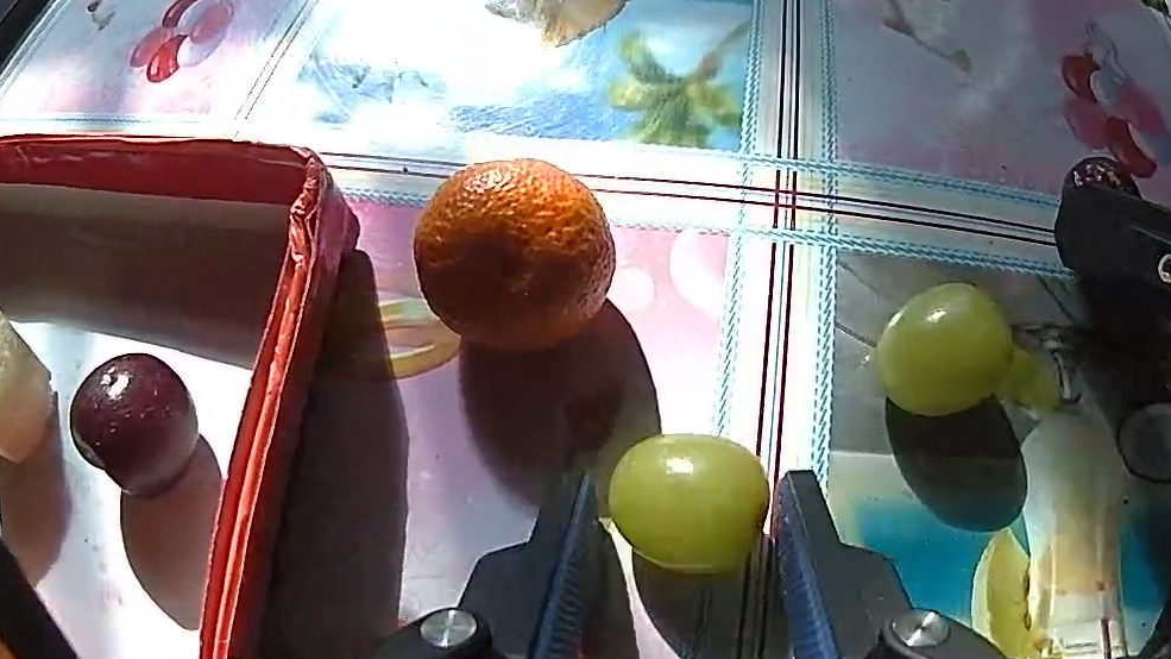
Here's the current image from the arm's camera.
### Tell me the width of the orange at pixel (514, 252) in the real world. Report lengths in inches.
1.4

### I'd like the distance from the camera to the dark plum at pixel (131, 419). Report lengths in inches.
4.2

### How long would a straight line from the dark plum at pixel (131, 419) to the red tray at pixel (301, 306) be (inches)?
1.7

### How far back from the lens is the red tray at pixel (301, 306) (inches)?
4.4

### How far does the camera sit from the green grape at pixel (688, 502) (inches)?
4.4

